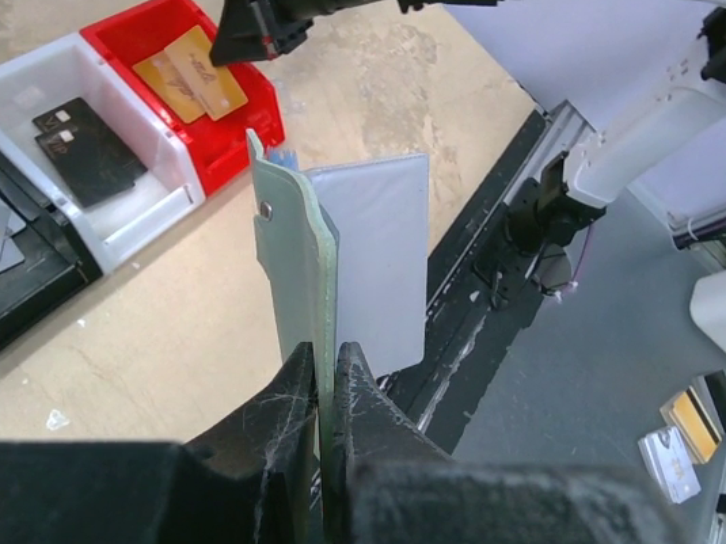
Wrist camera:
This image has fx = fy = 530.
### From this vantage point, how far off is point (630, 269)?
Looking through the camera, point (630, 269) is about 819 millimetres away.

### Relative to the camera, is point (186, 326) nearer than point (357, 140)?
Yes

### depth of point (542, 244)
The depth of point (542, 244) is 690 millimetres.

